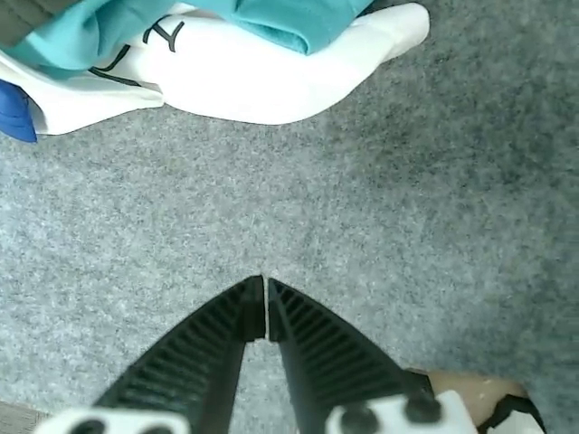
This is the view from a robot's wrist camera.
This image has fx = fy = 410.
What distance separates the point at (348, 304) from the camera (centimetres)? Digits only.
21.5

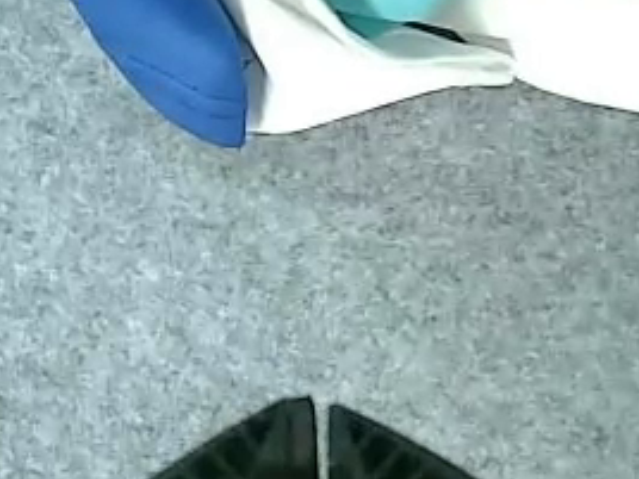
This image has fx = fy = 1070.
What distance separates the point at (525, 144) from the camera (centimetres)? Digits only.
26.3

